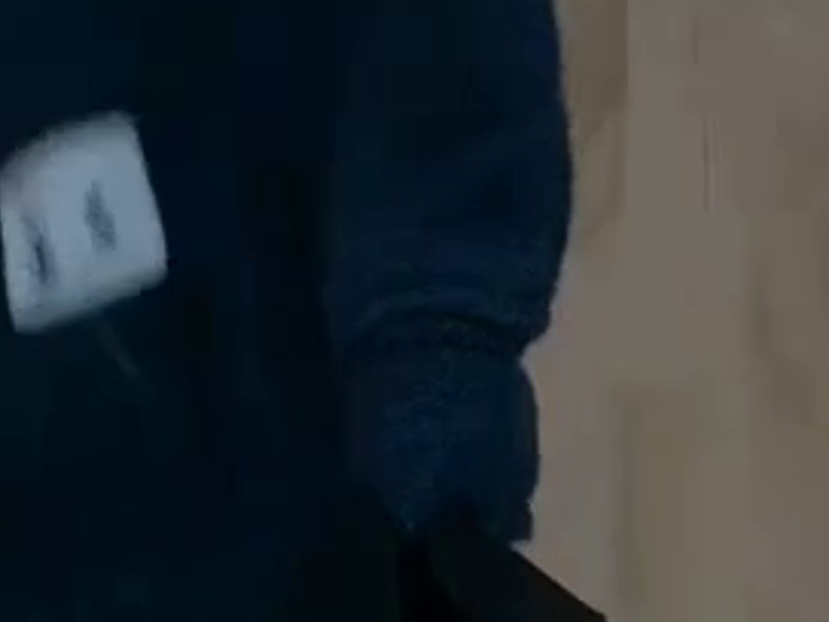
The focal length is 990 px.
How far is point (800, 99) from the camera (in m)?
0.327
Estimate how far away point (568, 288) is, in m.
0.286
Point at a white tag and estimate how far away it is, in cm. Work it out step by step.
Position in the image: (80, 230)
Edges: (4, 241), (154, 201)
Apparent size = sqrt((154 - 4)^2 + (241 - 201)^2) = 155 px
Real size: about 3.6 cm
Distance from the camera = focal length * real size / apparent size = 990 * 3.6 / 155 = 23.0 cm
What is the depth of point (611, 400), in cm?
28.3
